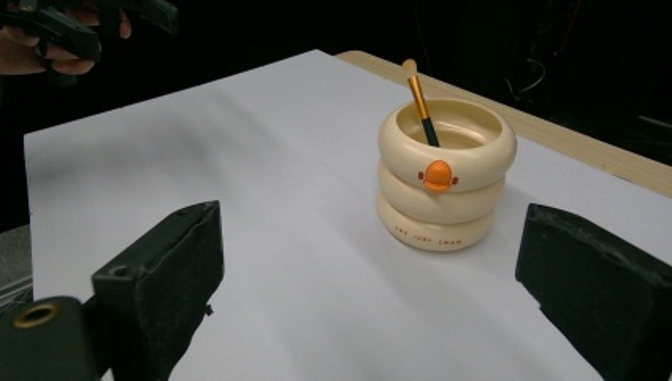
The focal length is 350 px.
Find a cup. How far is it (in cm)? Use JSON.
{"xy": [441, 181], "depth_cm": 23.1}
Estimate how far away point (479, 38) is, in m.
1.515
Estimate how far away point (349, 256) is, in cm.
29.4
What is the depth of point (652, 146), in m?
1.485
